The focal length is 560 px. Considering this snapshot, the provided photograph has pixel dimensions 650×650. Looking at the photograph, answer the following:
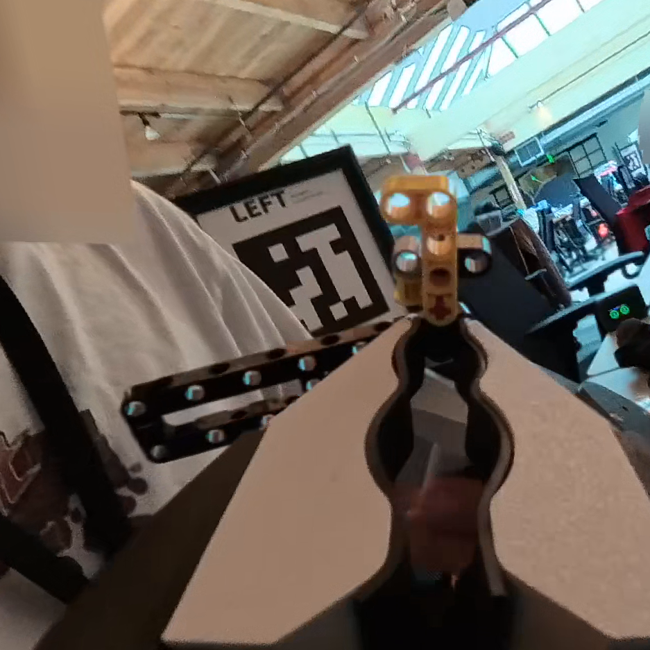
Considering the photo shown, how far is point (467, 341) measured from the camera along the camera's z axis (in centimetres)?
11.9

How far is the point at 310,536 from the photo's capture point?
2.99 inches

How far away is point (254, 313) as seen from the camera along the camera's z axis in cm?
44.0

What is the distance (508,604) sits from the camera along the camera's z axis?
0.063m

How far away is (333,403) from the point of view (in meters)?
0.103

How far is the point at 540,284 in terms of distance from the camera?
3443mm

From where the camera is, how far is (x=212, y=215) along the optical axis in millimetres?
725

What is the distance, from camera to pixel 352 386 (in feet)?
0.352

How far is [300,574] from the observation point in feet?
0.231
